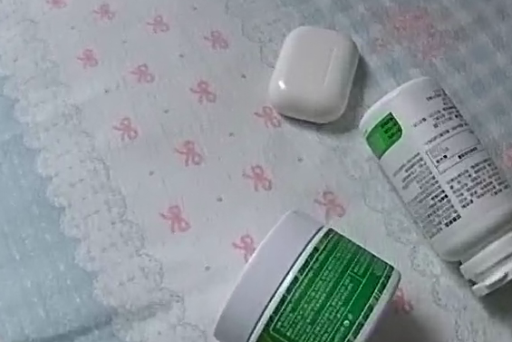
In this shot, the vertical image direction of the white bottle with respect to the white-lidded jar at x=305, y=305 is up.
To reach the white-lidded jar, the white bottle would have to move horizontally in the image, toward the left.
